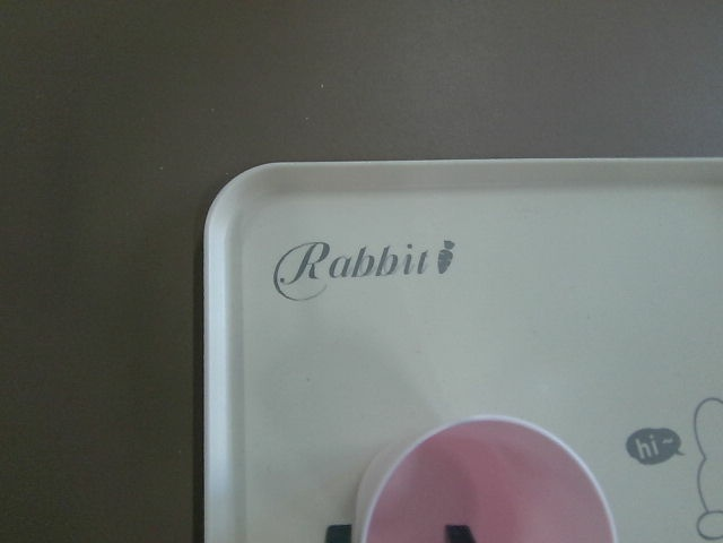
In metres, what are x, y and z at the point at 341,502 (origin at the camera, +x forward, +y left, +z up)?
(0.222, 0.009, -0.096)

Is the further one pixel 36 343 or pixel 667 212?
pixel 667 212

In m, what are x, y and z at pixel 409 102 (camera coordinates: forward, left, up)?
(0.275, -0.025, 0.090)

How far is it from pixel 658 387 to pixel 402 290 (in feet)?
0.437

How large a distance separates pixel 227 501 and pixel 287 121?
177mm

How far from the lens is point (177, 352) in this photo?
0.749 ft

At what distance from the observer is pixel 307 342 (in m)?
0.236

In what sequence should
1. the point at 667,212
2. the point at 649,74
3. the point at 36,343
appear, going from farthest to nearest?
the point at 649,74
the point at 667,212
the point at 36,343

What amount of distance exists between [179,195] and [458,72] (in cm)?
16.0

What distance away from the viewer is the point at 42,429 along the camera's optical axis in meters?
0.213

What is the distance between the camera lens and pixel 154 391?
22.3 cm

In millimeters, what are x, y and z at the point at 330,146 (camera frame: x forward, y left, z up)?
(263, 16, 64)

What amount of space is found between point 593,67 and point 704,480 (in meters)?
0.223

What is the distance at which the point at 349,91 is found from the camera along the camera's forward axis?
0.272m

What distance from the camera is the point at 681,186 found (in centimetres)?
28.4

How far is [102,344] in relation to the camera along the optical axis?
22.5cm

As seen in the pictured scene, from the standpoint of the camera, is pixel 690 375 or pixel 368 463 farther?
pixel 690 375

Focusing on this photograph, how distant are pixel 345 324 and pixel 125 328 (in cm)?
9.5

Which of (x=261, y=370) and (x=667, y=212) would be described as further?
(x=667, y=212)

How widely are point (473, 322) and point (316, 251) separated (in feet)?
0.267

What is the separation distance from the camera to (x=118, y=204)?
0.240 meters

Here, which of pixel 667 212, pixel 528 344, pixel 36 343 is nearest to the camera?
pixel 36 343

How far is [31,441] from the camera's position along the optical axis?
8.33 inches
